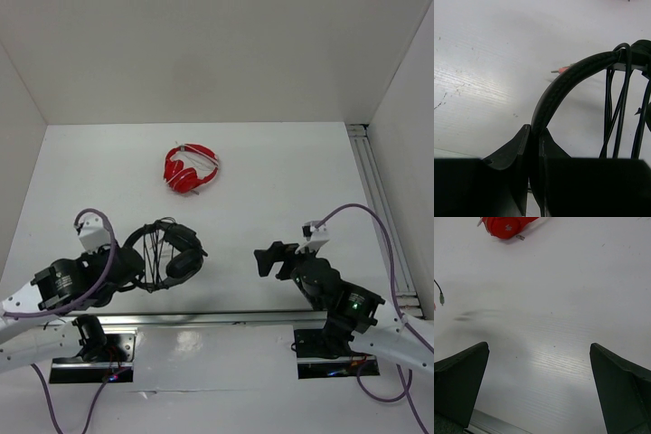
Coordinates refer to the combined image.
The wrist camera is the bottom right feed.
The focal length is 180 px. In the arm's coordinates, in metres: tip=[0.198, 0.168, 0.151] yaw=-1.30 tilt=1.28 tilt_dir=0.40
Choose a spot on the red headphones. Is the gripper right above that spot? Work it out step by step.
Red headphones: at (505, 225)
Going straight down, the gripper lands at: (579, 369)
Gap right in the image ≈ -0.131 m
Gap up in the image ≈ 0.316 m
Image right, in the arm's axes = (cos(yaw), sin(yaw)) = (cos(-1.30), sin(-1.30)) = (0.267, -0.964)
Image up, in the arm's axes = (-sin(yaw), cos(yaw)) = (0.964, 0.267)
Move = gap right * image right + gap up * image up = -0.131 * (0.267, -0.964) + 0.316 * (0.964, 0.267) = (0.270, 0.211) m
Goal = tip + move = (0.198, 0.168) + (0.270, 0.211) = (0.468, 0.379) m
Distance to move = sqrt(0.270^2 + 0.211^2) = 0.343 m
Lined up (within 0.02 m)? 0.343 >= 0.02, so no
